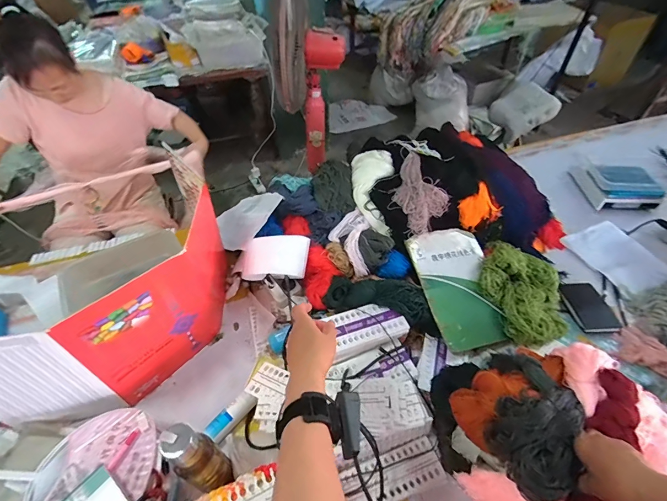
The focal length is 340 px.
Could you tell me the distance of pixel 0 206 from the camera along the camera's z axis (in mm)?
1060

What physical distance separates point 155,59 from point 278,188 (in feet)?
4.647

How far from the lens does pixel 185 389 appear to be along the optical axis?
2.551 feet

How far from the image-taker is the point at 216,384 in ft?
2.596

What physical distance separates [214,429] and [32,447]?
36.0 cm

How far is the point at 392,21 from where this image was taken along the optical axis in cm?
243.9

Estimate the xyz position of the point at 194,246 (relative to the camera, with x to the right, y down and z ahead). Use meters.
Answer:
(-0.291, -0.009, 0.716)

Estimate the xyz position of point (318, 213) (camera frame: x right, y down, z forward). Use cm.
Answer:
(-4.2, -10.6, 99.2)

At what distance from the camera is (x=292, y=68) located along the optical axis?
48.66 inches

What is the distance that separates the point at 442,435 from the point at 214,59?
2.063 metres

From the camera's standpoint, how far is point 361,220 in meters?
0.952

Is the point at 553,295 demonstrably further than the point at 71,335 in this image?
Yes

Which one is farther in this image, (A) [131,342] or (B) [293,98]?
(B) [293,98]

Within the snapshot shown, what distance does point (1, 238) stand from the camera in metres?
1.889

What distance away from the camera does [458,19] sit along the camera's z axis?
7.489ft

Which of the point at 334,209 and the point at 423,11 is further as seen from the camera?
the point at 423,11

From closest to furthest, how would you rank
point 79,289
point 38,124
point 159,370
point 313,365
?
point 313,365
point 159,370
point 79,289
point 38,124

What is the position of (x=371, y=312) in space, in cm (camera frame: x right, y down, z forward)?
(8.8, 14.4, 80.2)

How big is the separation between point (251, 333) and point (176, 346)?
7.02 inches

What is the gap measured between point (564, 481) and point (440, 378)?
0.239 metres

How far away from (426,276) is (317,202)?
0.375 m

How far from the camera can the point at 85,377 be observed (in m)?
0.644

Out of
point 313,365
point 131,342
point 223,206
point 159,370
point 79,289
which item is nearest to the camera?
point 313,365
